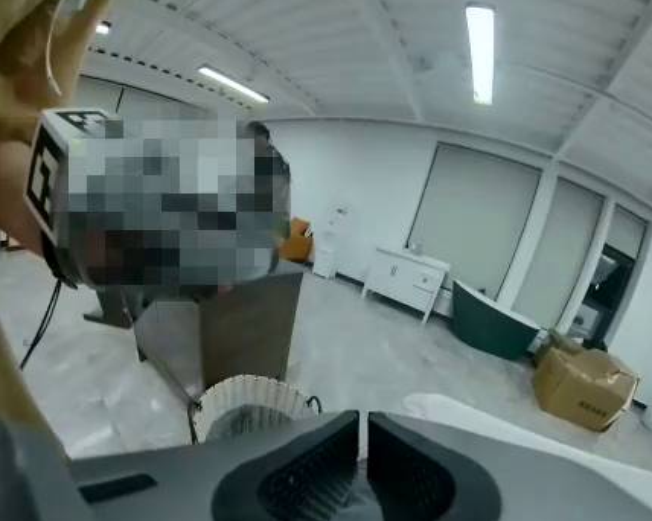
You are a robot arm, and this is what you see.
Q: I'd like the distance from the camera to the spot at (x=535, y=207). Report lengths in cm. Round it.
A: 234 centimetres
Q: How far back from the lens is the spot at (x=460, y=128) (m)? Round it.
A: 2.71 metres
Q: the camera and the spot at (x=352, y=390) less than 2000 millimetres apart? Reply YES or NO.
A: YES
